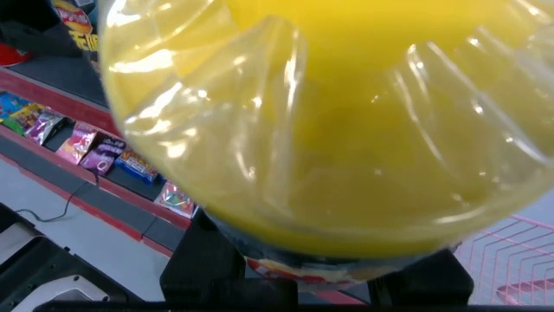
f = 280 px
The picture puts the surface at (187, 207) at a depth of 0.79 metres.
The picture puts the surface at (109, 217) at a depth of 1.26 metres.
The picture puts the surface at (150, 250) at a depth of 1.22 metres.
The picture puts the surface at (52, 225) at a depth of 1.32 metres.
